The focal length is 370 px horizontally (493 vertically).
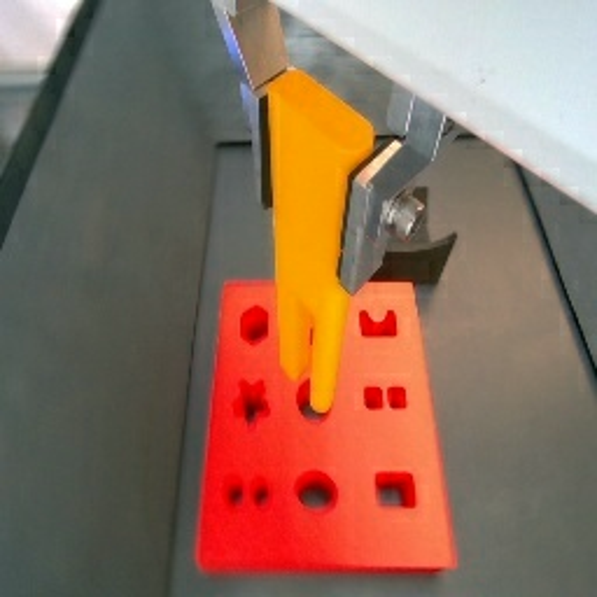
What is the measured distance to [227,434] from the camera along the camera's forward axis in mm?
371

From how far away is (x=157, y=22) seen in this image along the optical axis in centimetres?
58.2

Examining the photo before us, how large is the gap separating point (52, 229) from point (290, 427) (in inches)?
11.20

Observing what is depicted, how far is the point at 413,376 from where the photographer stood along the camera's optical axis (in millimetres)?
392

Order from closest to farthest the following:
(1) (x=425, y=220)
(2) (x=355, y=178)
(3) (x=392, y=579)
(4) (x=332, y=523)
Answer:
(2) (x=355, y=178) < (4) (x=332, y=523) < (3) (x=392, y=579) < (1) (x=425, y=220)

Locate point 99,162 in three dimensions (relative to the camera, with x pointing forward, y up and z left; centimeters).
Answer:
(43.0, 12.4, 22.8)

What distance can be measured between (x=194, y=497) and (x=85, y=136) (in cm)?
33.6

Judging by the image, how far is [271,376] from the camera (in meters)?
0.395

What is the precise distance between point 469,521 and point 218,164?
0.516 meters

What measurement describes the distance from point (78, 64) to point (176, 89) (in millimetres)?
155

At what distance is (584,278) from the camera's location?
0.476m

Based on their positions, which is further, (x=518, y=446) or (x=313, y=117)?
(x=518, y=446)

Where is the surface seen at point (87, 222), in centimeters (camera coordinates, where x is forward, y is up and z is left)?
(39.6, 6.4, 22.3)

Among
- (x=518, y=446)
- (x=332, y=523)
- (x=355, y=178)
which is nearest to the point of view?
(x=355, y=178)

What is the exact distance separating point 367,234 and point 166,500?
0.351m

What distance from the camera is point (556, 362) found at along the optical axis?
0.449m

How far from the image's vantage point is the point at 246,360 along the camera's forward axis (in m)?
0.404

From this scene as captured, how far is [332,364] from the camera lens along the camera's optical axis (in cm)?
19.2

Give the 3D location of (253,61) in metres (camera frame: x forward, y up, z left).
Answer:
(0.119, 0.059, 0.013)

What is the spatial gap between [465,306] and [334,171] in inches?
17.02

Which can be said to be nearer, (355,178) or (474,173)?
(355,178)

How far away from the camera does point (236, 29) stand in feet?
0.370

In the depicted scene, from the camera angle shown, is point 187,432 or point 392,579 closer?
point 392,579
